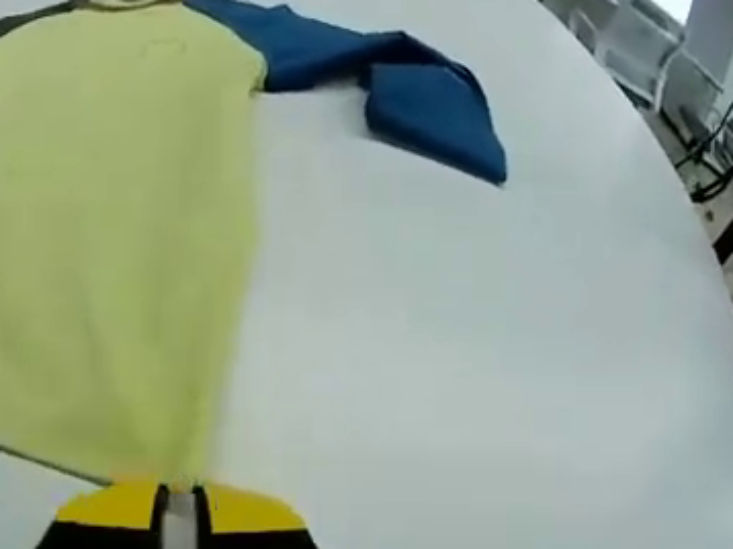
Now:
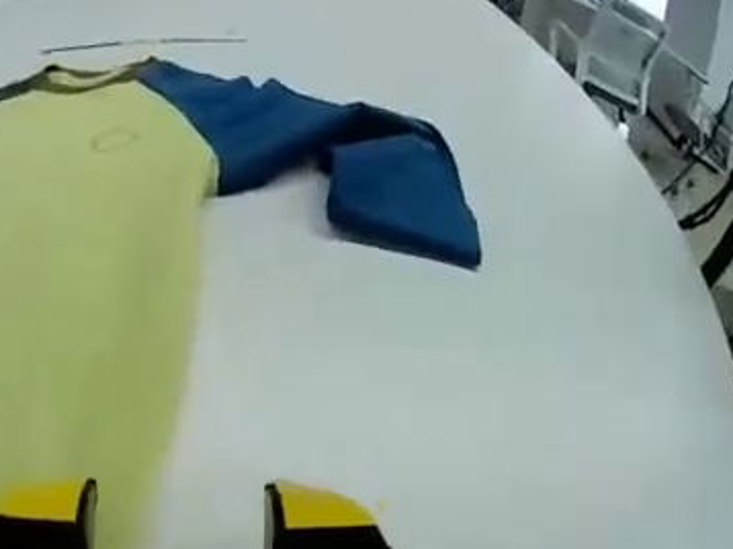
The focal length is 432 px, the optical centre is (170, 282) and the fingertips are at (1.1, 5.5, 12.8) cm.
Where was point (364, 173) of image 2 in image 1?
[401, 89]
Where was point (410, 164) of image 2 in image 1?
[443, 89]
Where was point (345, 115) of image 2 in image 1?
[383, 41]
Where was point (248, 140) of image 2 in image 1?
[294, 52]
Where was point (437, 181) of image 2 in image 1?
[468, 107]
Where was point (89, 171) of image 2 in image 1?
[137, 74]
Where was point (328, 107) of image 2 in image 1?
[365, 36]
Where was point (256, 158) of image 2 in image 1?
[303, 66]
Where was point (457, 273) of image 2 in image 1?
[485, 185]
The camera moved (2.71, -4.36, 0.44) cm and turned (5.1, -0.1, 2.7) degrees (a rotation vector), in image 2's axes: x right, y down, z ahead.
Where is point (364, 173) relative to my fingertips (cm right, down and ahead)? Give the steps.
Same point in image 1: (401, 89)
Lens distortion: too large to triangulate
Depth by eye ~ 22.4 cm
Right of the camera ~ 11.1 cm
Down from the camera ~ -6.2 cm
Offset = (right, down, depth) - fingertips = (11.1, -6.2, 22.4) - (1.1, 5.5, 12.8) = (10.0, -11.7, 9.6) cm
Is that point where the fingertips would close? no
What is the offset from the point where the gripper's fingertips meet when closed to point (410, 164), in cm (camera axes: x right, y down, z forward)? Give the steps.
Same point in image 1: (443, 89)
Lens distortion: too large to triangulate
Depth by eye ~ 22.9 cm
Right of the camera ~ 14.7 cm
Down from the camera ~ -7.2 cm
Offset = (right, down, depth) - fingertips = (14.7, -7.2, 22.9) - (1.1, 5.5, 12.8) = (13.6, -12.7, 10.1) cm
Is that point where the fingertips would close? no
